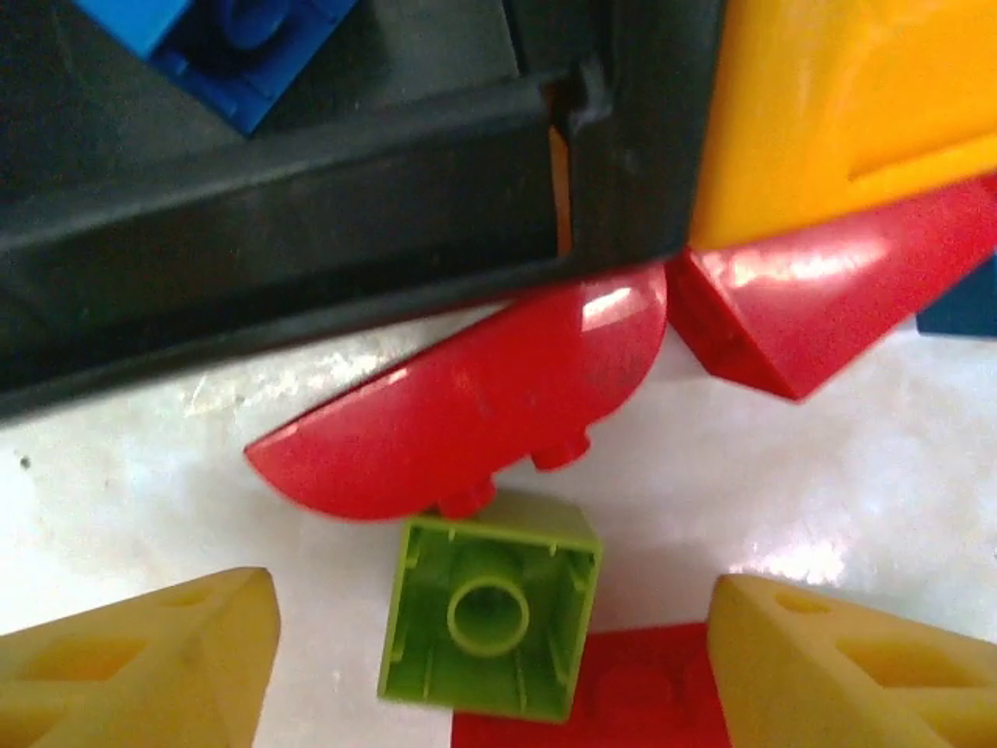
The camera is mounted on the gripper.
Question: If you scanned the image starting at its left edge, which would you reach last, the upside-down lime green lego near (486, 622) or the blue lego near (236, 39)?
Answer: the upside-down lime green lego

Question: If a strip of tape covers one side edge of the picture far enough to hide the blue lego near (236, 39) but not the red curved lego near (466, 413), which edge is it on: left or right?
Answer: left

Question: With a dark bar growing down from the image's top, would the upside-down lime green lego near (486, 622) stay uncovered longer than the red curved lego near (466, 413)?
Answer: yes

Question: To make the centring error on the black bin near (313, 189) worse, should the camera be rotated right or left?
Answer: right

